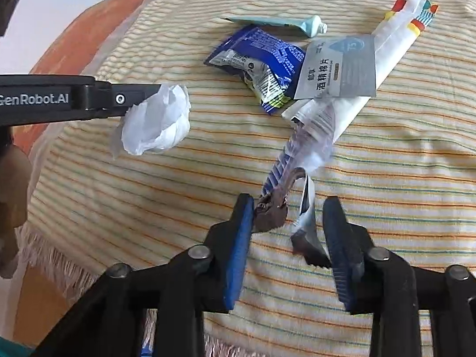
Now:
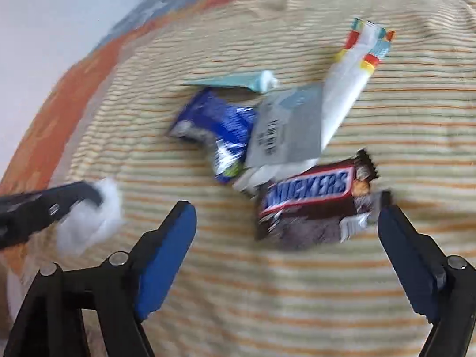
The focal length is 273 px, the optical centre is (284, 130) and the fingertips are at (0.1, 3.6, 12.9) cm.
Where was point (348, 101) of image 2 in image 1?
[396, 56]
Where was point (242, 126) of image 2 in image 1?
[290, 62]
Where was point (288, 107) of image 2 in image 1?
[339, 50]
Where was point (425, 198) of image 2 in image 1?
[466, 149]
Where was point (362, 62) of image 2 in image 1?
[410, 24]
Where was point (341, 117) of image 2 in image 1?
[390, 68]
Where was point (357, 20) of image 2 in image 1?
out of view
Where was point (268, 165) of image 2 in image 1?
[320, 97]
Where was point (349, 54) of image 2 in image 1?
[397, 16]
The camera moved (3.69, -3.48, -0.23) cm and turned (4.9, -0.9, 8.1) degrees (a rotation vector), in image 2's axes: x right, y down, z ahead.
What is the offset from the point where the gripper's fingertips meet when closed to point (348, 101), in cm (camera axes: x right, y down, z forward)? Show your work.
Same point in image 1: (396, 56)
Lens distortion: too large to triangulate
Depth by eye: about 21.1 cm
Right of the camera: about 5.1 cm
Down from the camera: about -2.3 cm
From the fingertips = (right, down, depth) - fingertips = (5.1, -2.3, 21.1) - (0.1, 3.6, 12.9) = (5.0, -5.9, 8.2) cm
Between the fingers? no
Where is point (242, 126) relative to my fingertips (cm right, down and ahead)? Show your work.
Same point in image 1: (290, 62)
Lens distortion: small
With the camera's turn undone = (290, 62) rotated by (-4.9, 0.9, -8.1) degrees = (286, 86)
Parallax in x = 286 - 242 = 44 px
Pixels from centre = 286 - 284 = 2 px
Depth = (focal length * move right - pixels from centre * move ahead) / parallax = (273 * 3.69 - 2 * (-0.23)) / 44 = (1007.37 - (-0.46)) / 44 = 1007.83 / 44 = 22.9 cm
Right of the camera = (x - centre x) * depth / focal length = (242 - 284) * 22.9 / 273 = -3.5 cm
Down from the camera = (y - centre y) * depth / focal length = (126 - 130) * 22.9 / 273 = -0.3 cm
From the fingertips = (right, down, depth) - fingertips = (-3.5, -0.3, 22.9) - (0.1, 3.6, 12.9) = (-3.6, -3.9, 10.0) cm
Between the fingers? no
